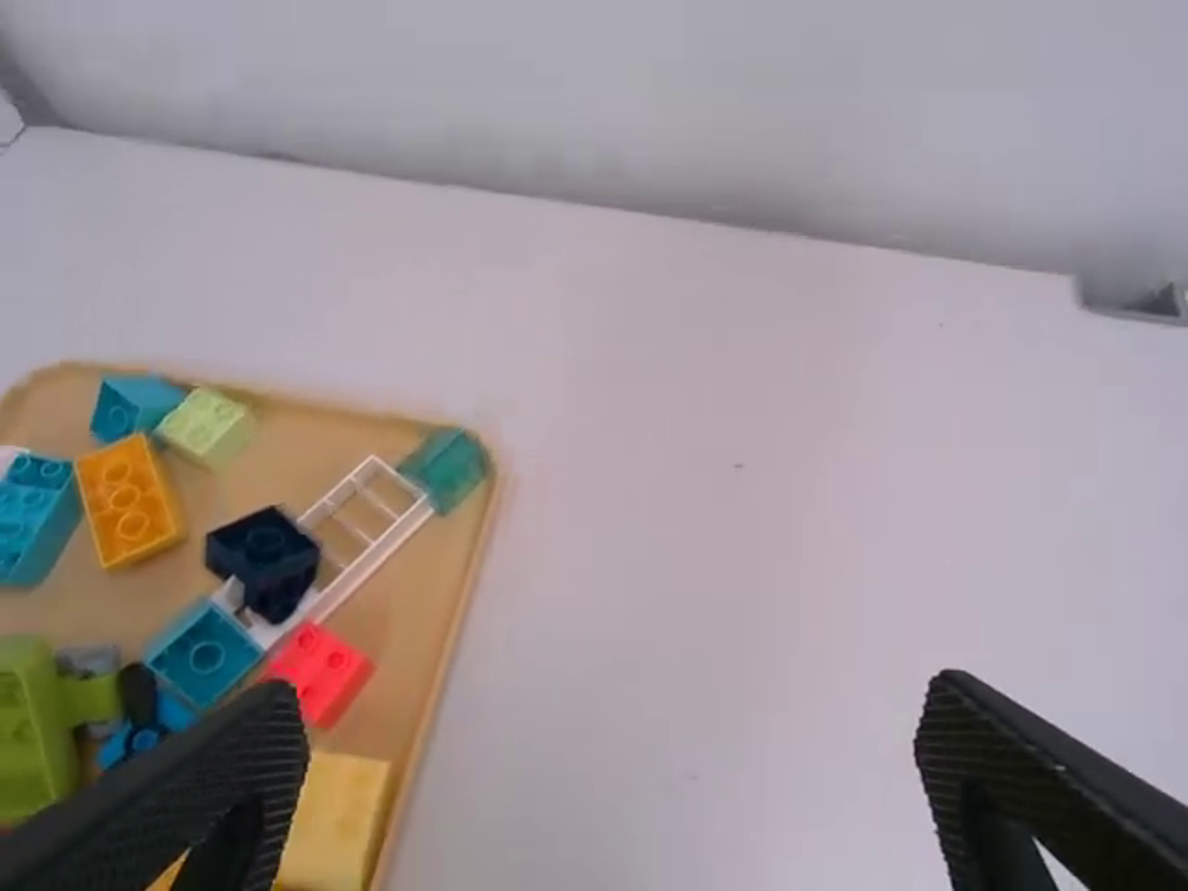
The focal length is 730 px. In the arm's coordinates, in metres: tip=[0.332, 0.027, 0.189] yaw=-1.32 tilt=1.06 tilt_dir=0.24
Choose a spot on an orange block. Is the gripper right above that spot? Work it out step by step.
Orange block: at (129, 503)
Going straight down, the gripper lands at: (601, 872)
Gap right in the picture ≈ -0.223 m
Gap up in the picture ≈ 0.148 m
Picture right, in the arm's axes = (cos(yaw), sin(yaw)) = (cos(-1.32), sin(-1.32)) = (0.248, -0.969)
Picture up, in the arm's axes = (-sin(yaw), cos(yaw)) = (0.969, 0.248)
Move = gap right · picture right + gap up · picture up = -0.223 · (0.248, -0.969) + 0.148 · (0.969, 0.248) = (0.088, 0.253) m
Target = tip + move = (0.332, 0.027) + (0.088, 0.253) = (0.420, 0.280) m
Distance to move = √(0.088² + 0.253²) = 0.268 m
Lined up (within 0.02 m)? 0.268 ≥ 0.02, so no
